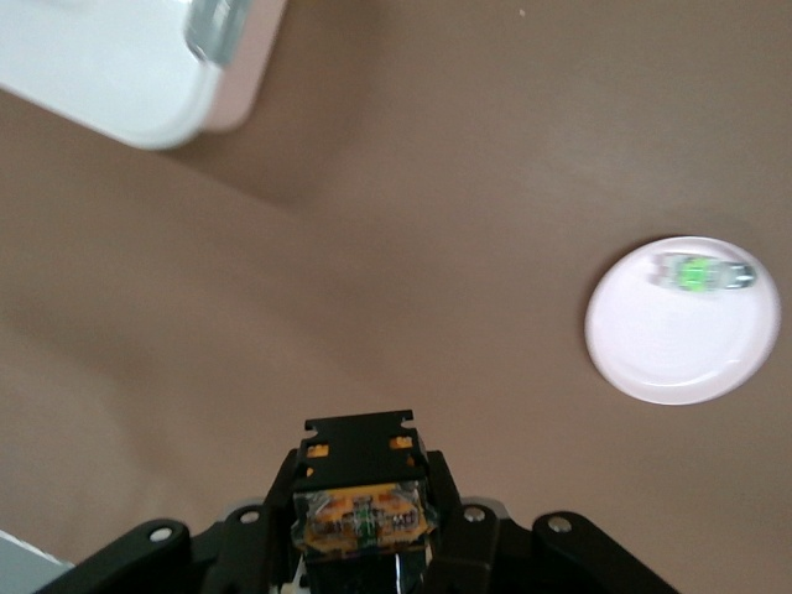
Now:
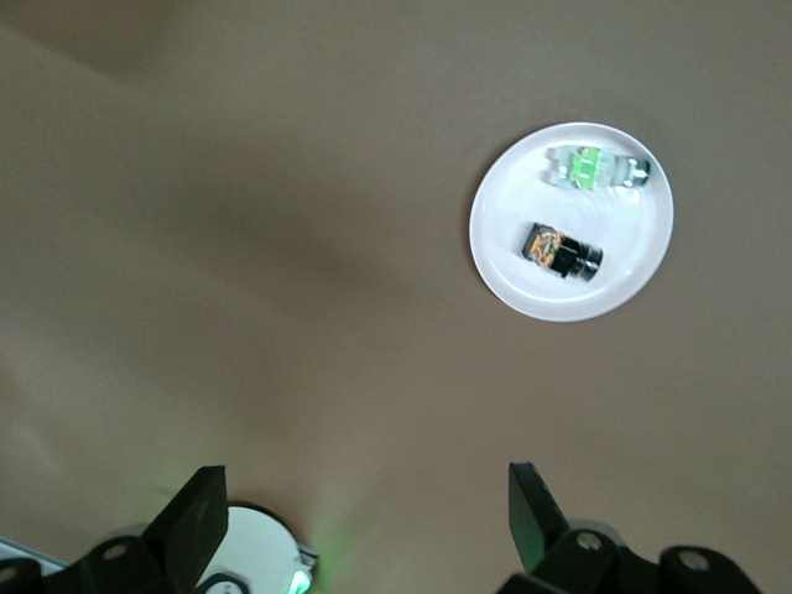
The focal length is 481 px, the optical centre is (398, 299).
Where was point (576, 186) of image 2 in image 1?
[684, 288]
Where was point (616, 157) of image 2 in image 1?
[722, 265]
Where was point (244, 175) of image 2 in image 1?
[389, 281]
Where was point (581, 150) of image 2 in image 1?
[689, 259]
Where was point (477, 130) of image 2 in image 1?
[593, 242]
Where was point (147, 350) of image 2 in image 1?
[294, 428]
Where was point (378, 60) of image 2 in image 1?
[507, 187]
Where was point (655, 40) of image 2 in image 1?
[752, 165]
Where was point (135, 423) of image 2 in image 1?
hidden
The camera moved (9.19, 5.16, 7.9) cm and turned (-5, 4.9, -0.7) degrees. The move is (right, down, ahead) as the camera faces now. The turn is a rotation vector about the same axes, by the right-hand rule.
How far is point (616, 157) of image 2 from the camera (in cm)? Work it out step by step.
In image 1: (722, 265)
Lens distortion: small
Corrected for the turn = (722, 265) rotated by (5, -4.9, 0.7) degrees = (669, 229)
Shift in y = 229 − 157 = 72 px
Pixels from centre = 229 − 299 = -70 px
Depth = (focal length × move down − pixels from centre × move ahead) ÷ shift = (481 × 5.16 − (-70) × 7.9) ÷ 72 = (2481.96 − (-553)) ÷ 72 = 3034.96 ÷ 72 = 42.2 cm
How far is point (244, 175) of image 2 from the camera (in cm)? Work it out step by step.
In image 1: (389, 281)
Lens distortion: small
Corrected for the turn = (389, 281) rotated by (5, -4.9, 0.7) degrees = (348, 238)
Shift in x = 348 − 244 = 104 px
Pixels from centre = 348 − 398 = -50 px
Depth = (focal length × move right − pixels from centre × move ahead) ÷ shift = (481 × 9.19 − (-50) × 7.9) ÷ 104 = (4420.39 − (-395)) ÷ 104 = 4815.39 ÷ 104 = 46.3 cm
